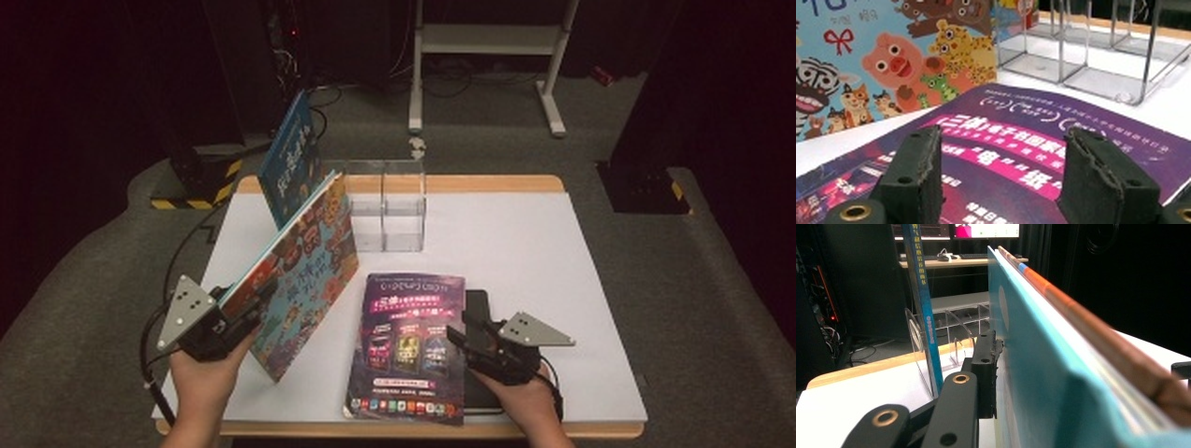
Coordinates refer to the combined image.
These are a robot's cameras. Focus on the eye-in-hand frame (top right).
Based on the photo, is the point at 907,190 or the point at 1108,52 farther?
the point at 1108,52

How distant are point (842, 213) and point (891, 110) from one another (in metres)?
0.274

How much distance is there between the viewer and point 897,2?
29.3 centimetres

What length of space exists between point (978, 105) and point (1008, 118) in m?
0.036

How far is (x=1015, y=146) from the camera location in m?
0.204

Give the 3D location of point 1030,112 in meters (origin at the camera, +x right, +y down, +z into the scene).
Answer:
(0.024, 0.000, 0.235)

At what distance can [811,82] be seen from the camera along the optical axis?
11.67 inches

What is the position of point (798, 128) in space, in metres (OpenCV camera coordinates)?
(-0.176, 0.015, 0.310)

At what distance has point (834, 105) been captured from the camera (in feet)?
1.022

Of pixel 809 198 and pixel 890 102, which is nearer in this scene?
pixel 809 198

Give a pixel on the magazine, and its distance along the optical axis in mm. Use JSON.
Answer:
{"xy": [1013, 200], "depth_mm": 166}

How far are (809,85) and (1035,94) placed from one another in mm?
190

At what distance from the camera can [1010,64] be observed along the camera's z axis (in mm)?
405

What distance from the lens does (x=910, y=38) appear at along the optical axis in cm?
30.9

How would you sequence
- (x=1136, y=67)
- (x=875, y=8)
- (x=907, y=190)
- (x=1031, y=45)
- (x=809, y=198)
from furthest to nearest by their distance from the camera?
(x=1031, y=45) > (x=1136, y=67) > (x=875, y=8) > (x=809, y=198) > (x=907, y=190)

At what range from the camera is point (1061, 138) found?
206 millimetres

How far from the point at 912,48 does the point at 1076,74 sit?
16.3 centimetres

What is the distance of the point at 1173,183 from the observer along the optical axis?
0.168 m
